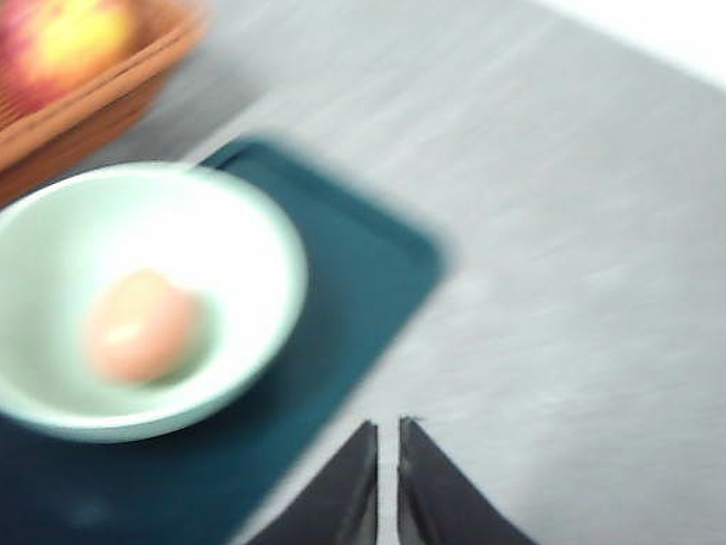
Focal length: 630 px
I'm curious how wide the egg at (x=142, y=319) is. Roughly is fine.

Roughly 0.05 m

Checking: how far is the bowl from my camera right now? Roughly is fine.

Roughly 0.28 m

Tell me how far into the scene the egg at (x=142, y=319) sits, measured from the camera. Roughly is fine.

Roughly 0.28 m

